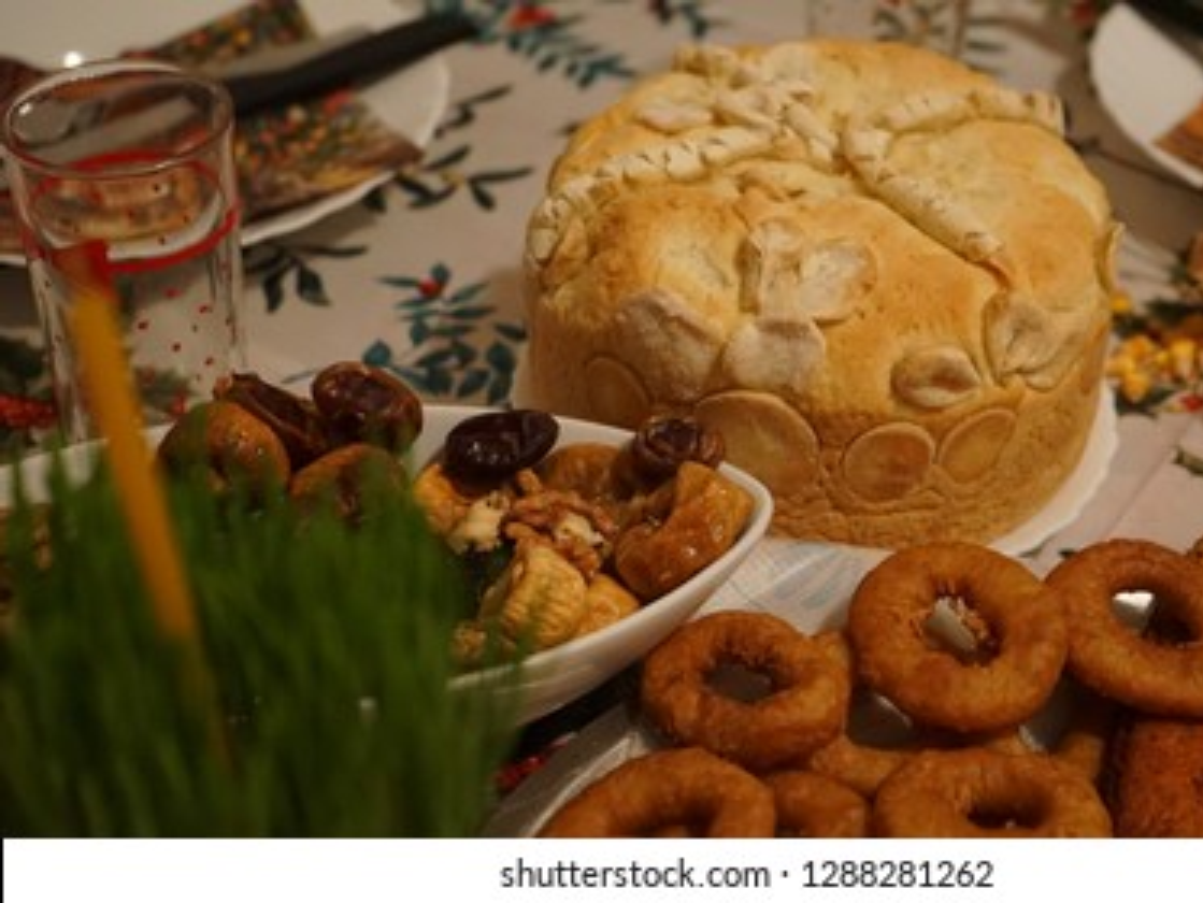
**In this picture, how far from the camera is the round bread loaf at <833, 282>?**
Somewhere near 102.2 cm.

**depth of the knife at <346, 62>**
Maybe 126.8 cm.

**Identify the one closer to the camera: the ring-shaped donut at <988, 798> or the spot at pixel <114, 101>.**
The ring-shaped donut at <988, 798> sits closer.

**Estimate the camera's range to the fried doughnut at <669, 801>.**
Roughly 88.5 cm from the viewpoint.

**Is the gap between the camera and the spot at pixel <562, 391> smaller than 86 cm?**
No.

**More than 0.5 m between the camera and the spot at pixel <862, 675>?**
Yes.

